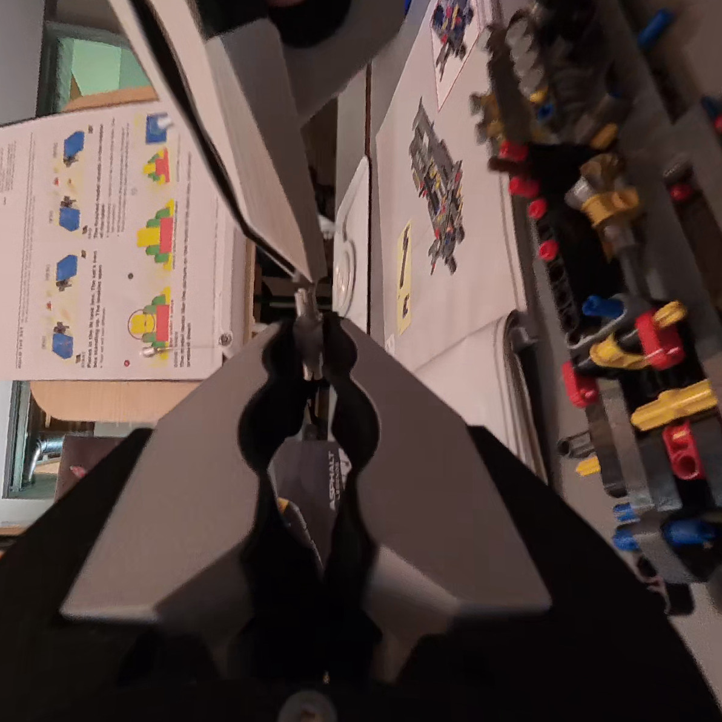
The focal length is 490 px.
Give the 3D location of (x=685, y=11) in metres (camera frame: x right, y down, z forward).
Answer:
(0.093, -0.101, 0.158)

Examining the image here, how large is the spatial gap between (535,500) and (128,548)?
0.065 meters

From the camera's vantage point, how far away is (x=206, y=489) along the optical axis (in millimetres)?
79

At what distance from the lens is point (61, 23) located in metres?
3.765

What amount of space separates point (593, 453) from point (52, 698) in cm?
16.1

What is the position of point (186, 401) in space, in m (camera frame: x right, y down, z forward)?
(-0.037, 0.009, 0.099)

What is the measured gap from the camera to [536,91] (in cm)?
16.6

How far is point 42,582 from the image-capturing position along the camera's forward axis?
62 mm

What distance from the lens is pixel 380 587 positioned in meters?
0.069

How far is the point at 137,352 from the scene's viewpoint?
455 millimetres

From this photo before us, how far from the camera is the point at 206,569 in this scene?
66mm

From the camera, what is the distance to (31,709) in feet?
0.160

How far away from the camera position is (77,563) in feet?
0.213

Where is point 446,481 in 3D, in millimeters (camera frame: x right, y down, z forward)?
(14, 21, 85)
